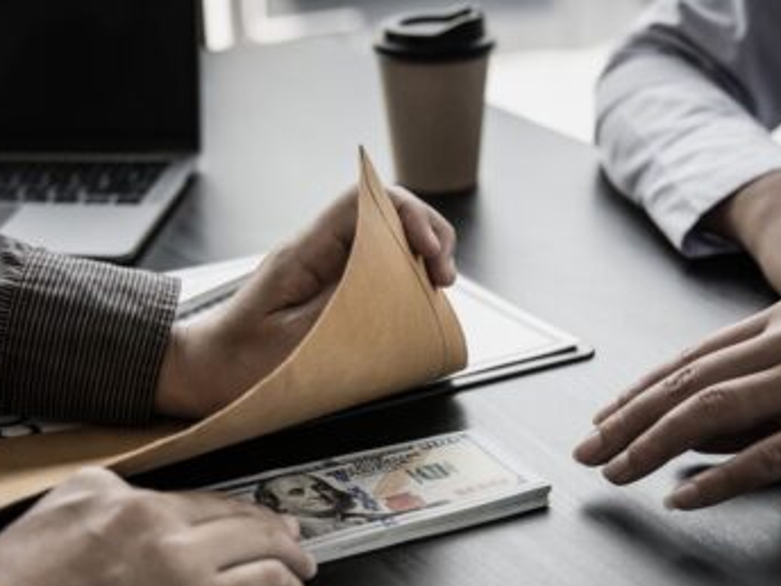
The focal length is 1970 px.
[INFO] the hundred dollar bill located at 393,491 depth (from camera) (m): 0.76
